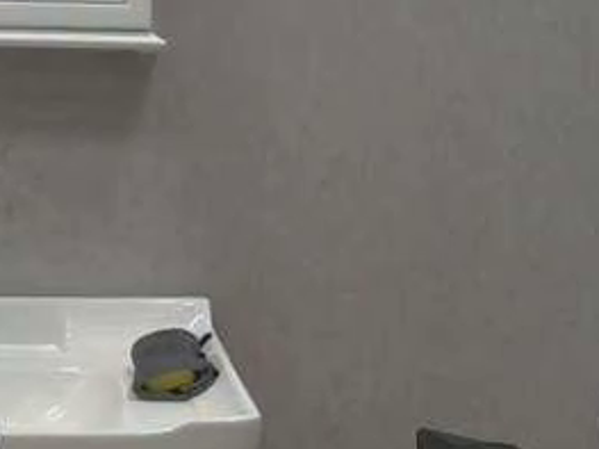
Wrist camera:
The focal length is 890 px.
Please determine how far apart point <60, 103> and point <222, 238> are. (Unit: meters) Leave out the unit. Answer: 0.317
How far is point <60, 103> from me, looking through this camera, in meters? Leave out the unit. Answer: 1.283
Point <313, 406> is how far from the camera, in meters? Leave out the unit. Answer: 1.440
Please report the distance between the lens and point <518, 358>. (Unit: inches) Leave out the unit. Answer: 59.3
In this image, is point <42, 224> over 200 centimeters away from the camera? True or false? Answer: False
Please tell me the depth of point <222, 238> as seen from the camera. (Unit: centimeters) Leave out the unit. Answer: 136.7
